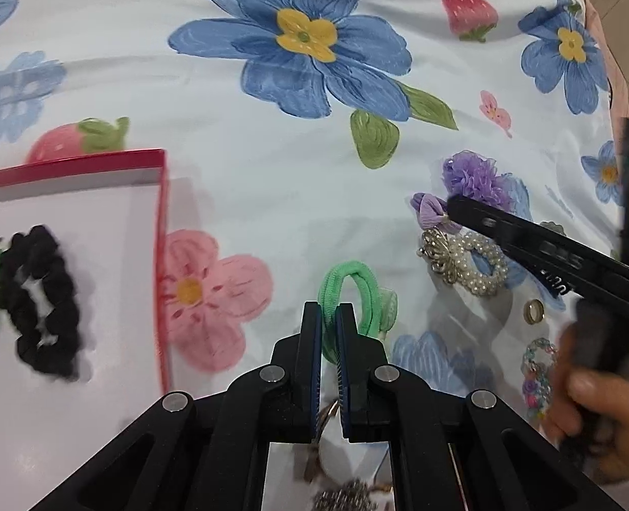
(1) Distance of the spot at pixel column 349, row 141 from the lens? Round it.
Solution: 24 cm
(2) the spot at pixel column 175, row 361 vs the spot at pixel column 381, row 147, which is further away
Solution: the spot at pixel column 381, row 147
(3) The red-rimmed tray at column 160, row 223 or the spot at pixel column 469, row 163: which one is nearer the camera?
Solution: the red-rimmed tray at column 160, row 223
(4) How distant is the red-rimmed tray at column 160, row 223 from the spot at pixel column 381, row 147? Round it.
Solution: 19 cm
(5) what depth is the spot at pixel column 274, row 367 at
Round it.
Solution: 8 cm
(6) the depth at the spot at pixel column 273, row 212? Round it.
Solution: 20 cm
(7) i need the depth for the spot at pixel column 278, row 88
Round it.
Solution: 24 cm
